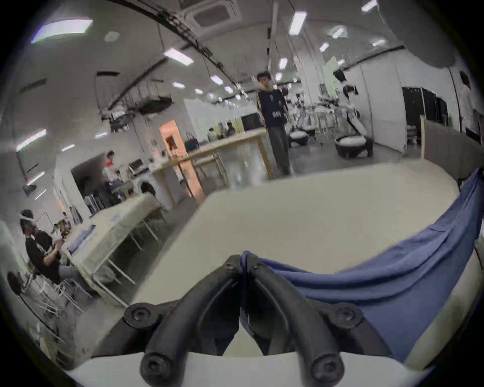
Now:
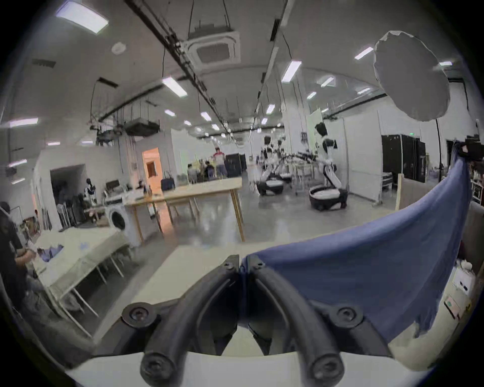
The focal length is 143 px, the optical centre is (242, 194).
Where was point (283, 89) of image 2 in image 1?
[292, 42]
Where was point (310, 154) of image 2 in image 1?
[331, 100]
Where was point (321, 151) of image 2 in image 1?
[342, 96]
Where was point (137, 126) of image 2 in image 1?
[149, 104]
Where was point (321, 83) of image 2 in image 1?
[332, 34]
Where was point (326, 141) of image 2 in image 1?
[346, 87]
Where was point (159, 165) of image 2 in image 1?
[179, 137]
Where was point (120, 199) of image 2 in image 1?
[147, 169]
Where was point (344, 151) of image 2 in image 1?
[366, 102]
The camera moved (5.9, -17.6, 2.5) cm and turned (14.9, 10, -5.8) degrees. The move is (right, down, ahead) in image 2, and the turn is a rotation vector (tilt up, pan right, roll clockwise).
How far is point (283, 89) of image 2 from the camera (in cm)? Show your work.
Match in image 1: (292, 42)
Lens distortion: too large to triangulate
Estimated depth: about 465.9 cm
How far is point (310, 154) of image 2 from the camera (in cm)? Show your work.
Match in image 1: (331, 100)
Lens distortion: too large to triangulate
Estimated depth: about 201.0 cm
